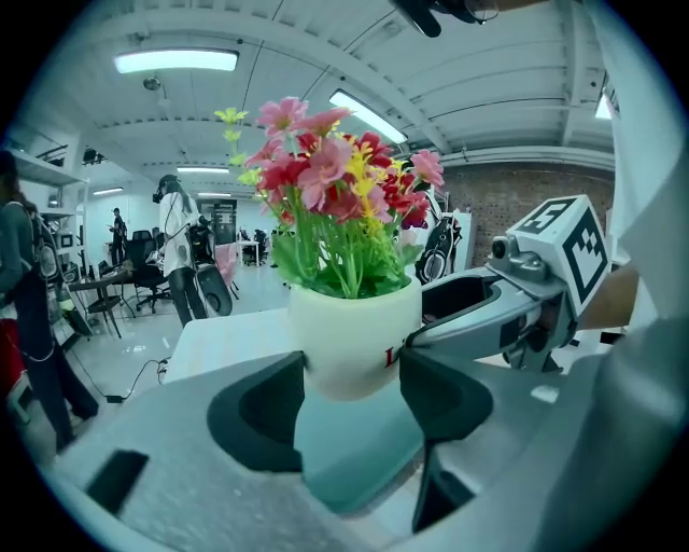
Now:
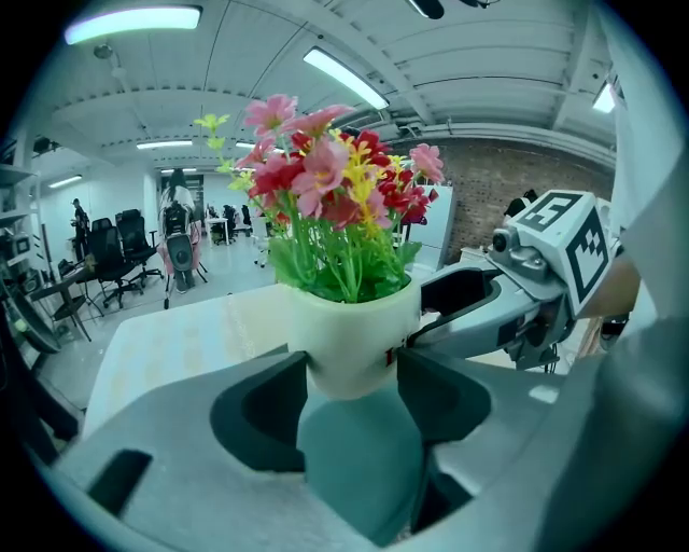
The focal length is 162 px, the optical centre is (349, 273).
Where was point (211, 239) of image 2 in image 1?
[242, 260]
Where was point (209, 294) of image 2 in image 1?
[240, 310]
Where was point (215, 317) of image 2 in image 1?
[277, 323]
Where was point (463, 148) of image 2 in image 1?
[479, 174]
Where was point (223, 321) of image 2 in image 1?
[284, 326]
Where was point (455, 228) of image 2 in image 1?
[477, 252]
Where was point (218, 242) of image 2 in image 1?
[248, 262]
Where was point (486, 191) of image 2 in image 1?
[504, 214]
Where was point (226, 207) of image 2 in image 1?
[257, 231]
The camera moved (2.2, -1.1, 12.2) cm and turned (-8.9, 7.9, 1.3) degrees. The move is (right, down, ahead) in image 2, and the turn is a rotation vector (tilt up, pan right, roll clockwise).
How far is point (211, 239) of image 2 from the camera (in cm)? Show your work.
In image 1: (242, 260)
Lens distortion: too large to triangulate
Estimated depth ≈ 403.5 cm
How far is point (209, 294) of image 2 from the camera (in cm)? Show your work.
In image 1: (240, 310)
Lens distortion: too large to triangulate
Estimated depth ≈ 165.8 cm
